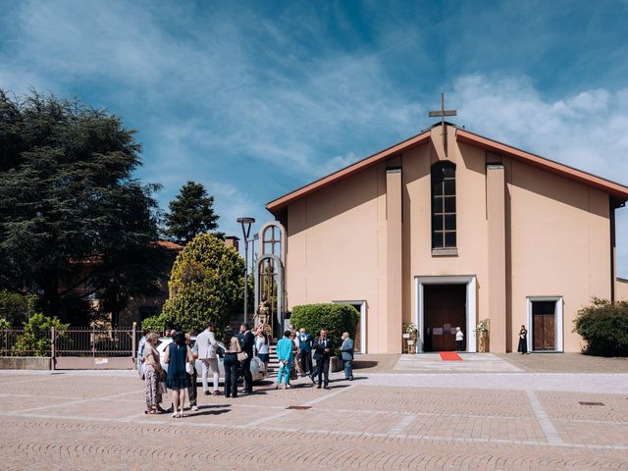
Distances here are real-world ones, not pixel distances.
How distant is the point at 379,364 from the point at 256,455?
1625cm

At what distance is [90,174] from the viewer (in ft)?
108

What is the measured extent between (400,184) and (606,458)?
73.7 feet

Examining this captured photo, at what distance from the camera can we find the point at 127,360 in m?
23.6

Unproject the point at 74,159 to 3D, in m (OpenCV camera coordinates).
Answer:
(-12.26, -3.89, 34.22)

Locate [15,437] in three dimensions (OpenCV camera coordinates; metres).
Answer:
(-4.48, 3.02, 10.04)

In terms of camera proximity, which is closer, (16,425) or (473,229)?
(16,425)

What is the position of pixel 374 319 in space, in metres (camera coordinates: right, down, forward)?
(2.73, 3.79, 30.27)

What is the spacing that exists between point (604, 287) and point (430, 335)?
8085 millimetres

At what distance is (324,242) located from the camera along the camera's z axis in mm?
31266

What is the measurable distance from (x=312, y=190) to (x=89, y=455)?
23003mm

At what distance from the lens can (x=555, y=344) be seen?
96.4 ft

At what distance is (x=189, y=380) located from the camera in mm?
12711

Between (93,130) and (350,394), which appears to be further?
(93,130)

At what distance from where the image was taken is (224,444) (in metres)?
9.45

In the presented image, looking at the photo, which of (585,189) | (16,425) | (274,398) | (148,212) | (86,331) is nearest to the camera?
(16,425)

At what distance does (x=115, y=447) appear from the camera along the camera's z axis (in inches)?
362

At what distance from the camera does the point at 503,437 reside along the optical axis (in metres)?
10.0

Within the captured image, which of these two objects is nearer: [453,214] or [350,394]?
[350,394]

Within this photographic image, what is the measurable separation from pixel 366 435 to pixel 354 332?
15336 mm

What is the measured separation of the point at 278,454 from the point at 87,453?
2509 millimetres

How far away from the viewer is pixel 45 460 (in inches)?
331

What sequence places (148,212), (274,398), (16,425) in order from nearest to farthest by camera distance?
(16,425) → (274,398) → (148,212)
